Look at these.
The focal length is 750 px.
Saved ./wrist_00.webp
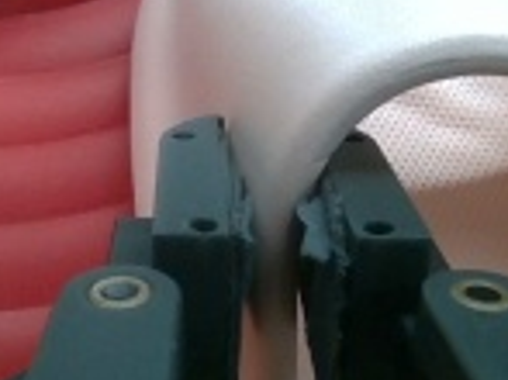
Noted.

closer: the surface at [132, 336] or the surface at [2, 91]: the surface at [132, 336]
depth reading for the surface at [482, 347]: 2.7 inches
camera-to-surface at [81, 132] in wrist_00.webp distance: 6.8 inches
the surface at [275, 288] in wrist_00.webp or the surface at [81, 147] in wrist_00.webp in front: the surface at [275, 288] in wrist_00.webp
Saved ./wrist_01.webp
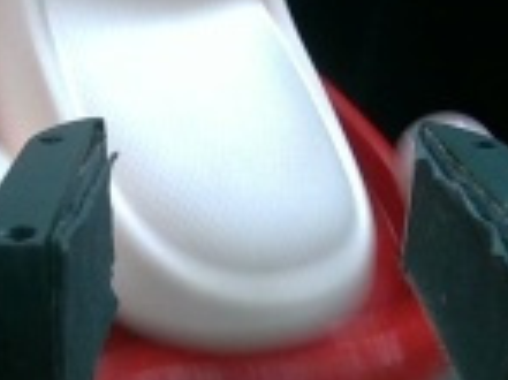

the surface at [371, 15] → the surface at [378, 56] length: 2.9 inches
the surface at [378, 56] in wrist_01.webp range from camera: 54.0 inches
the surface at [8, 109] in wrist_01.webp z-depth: 7.8 inches
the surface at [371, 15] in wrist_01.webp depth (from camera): 53.4 inches
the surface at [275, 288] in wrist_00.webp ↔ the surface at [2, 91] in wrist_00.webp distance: 4.0 inches
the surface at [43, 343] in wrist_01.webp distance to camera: 3.3 inches
